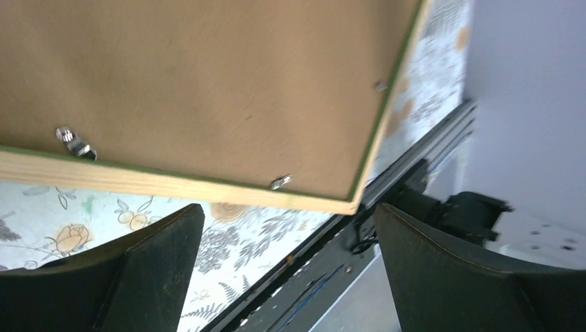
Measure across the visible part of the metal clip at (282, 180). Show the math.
Physical span ≈ 2.5 cm
Endpoints: (269, 187), (292, 176)
Span in the image = √((292 - 269)² + (187 - 176)²) = 25 px
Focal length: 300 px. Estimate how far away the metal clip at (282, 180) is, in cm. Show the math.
Distance = focal length · physical span / span in the image = 300 · 2.5 / 25 = 30.0 cm
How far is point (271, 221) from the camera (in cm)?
30.7
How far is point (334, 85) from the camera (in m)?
0.294
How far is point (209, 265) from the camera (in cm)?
26.9
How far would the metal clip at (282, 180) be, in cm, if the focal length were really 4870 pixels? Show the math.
Distance = focal length · physical span / span in the image = 4870 · 2.5 / 25 = 487.0 cm
